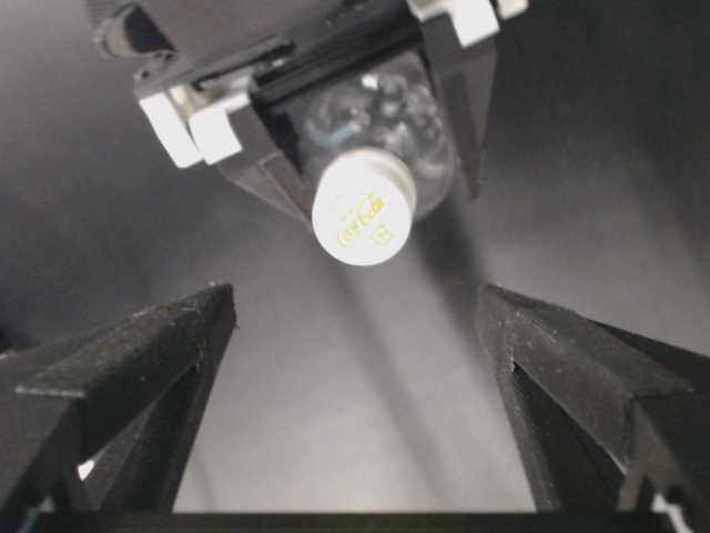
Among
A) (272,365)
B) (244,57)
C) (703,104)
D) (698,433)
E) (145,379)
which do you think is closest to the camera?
(698,433)

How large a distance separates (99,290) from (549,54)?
0.30 metres

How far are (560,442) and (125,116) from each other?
35.7 centimetres

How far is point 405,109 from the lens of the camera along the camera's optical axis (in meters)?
0.30

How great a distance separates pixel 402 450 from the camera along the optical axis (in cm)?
47.6

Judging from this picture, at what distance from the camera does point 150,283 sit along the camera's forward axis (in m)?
0.45

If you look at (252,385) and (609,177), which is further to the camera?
(252,385)

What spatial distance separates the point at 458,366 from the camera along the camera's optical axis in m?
0.45

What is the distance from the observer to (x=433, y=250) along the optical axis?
42.3cm

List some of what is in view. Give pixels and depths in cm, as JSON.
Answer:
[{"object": "cap", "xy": [363, 222], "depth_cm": 21.7}]

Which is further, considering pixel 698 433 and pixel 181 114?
pixel 181 114

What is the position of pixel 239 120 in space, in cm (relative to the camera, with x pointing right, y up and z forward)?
(-4.3, 6.0, 27.8)

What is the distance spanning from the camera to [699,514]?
0.253ft

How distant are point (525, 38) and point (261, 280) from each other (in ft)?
0.67

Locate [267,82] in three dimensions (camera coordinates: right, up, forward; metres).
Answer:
(-0.033, 0.077, 0.287)

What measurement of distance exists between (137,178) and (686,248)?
0.32 m

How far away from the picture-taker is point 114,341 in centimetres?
11.1

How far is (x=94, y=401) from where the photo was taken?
0.296 ft
